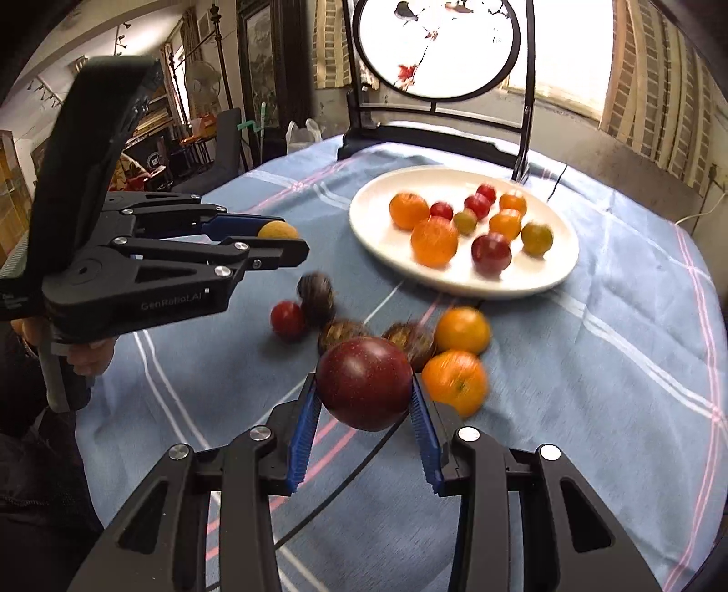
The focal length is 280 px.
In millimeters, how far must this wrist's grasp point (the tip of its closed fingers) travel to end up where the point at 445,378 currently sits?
53

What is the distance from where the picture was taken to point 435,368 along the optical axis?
16.4cm

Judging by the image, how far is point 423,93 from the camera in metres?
0.377

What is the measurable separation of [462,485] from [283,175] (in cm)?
52.5

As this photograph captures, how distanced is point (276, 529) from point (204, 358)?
0.500 feet

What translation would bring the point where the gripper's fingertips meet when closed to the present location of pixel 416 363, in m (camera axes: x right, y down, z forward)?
(0.032, -0.002, 0.049)

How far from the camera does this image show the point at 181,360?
20.9cm

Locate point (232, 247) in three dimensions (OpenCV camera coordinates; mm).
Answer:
(-63, -30, 120)

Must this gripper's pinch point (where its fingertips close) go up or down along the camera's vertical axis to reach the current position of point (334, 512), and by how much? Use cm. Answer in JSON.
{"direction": "down", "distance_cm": 8.0}

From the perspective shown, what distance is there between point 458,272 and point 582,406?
6.34 inches

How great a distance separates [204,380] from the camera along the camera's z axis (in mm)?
196

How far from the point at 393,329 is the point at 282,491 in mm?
147

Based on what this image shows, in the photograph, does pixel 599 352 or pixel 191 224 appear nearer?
pixel 191 224

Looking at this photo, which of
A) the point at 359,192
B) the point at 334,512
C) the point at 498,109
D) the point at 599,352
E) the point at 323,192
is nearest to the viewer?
the point at 334,512

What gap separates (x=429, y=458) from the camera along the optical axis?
7.5 centimetres

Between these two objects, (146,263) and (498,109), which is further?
(498,109)

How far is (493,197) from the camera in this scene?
31.2 centimetres

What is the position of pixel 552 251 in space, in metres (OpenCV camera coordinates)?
(0.202, -0.064, 0.251)

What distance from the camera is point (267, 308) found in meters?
0.244

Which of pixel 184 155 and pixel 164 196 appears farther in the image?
pixel 184 155

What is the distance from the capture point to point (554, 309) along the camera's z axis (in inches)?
8.40

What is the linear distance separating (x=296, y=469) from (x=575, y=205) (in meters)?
0.516

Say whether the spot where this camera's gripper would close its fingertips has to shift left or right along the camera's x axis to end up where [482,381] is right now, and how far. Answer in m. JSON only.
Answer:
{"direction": "right", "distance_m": 0.069}

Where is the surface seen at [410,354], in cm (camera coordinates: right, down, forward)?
(2.9, 2.9, 18.0)

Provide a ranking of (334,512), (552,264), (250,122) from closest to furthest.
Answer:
1. (334,512)
2. (552,264)
3. (250,122)

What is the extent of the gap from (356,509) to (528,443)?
10.8 cm

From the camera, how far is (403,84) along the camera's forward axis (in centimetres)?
38.2
